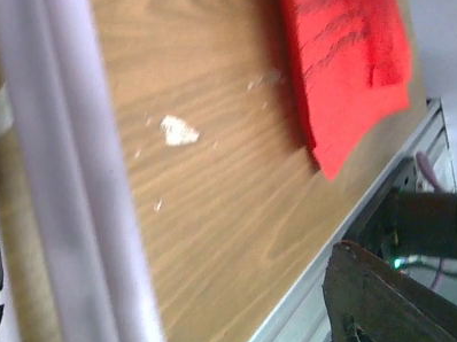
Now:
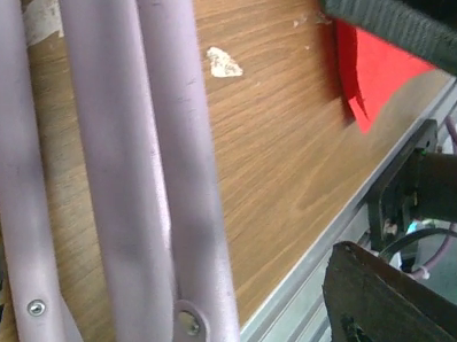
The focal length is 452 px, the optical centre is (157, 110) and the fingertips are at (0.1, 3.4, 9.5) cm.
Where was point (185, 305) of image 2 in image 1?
out of view
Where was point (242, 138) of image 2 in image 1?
[203, 197]
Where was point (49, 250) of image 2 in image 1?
[12, 316]
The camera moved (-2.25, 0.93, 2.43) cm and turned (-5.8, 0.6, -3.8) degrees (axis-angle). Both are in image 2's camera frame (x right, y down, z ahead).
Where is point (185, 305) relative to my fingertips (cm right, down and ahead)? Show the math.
Same point in image 1: out of view, so can't triangulate
Estimated depth ≈ 10.5 cm
Right of the camera = (x - centre x) * depth / focal length = (185 - 157) * 10.5 / 452 = 0.7 cm
Down from the camera = (y - centre y) * depth / focal length = (305 - 110) * 10.5 / 452 = 4.5 cm
Offset = (right, down, depth) - fingertips = (0.7, 4.5, 10.5) - (0.1, 3.4, 9.5) = (0.6, 1.1, 1.0) cm
Between the fingers? maybe
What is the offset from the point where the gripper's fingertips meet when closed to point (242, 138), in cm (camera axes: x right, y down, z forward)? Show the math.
Same point in image 1: (203, 197)
Lens distortion: small
Without the rotation = (203, 197) rotated by (5.8, -0.6, 3.8) degrees = (193, 153)
Disparity in x = 193 - 242 = -49 px
Pixels from centre = 193 - 157 = 36 px
Depth = (focal length * move right - pixels from centre * move ahead) / disparity = (452 * (-2.25) - 36 * 2.43) / (-49) = (-1017 - 87.48) / (-49) = -1104.48 / (-49) = 22.5 cm
Right of the camera = (x - centre x) * depth / focal length = (242 - 157) * 22.5 / 452 = 4.2 cm
Down from the camera = (y - centre y) * depth / focal length = (138 - 110) * 22.5 / 452 = 1.4 cm
Offset = (right, down, depth) - fingertips = (4.2, 1.4, 22.5) - (0.1, 3.4, 9.5) = (4.1, -2.0, 13.0) cm
Between the fingers? no
